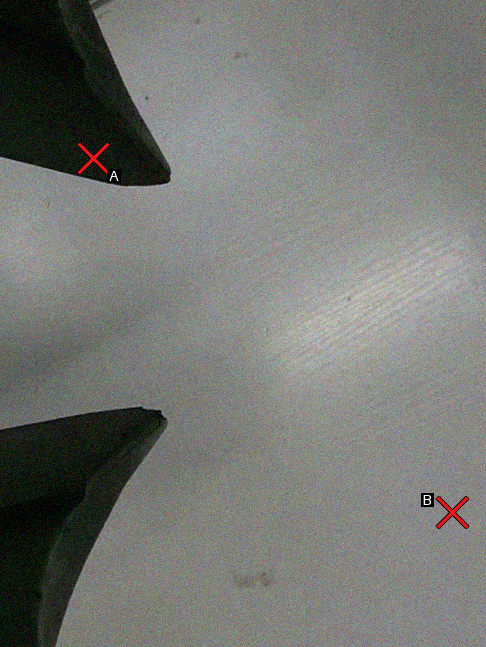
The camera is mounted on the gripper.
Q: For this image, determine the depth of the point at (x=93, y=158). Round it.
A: Roughly 5 inches
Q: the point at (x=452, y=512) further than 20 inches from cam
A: No
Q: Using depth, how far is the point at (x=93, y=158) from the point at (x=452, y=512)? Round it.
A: Roughly 11 inches
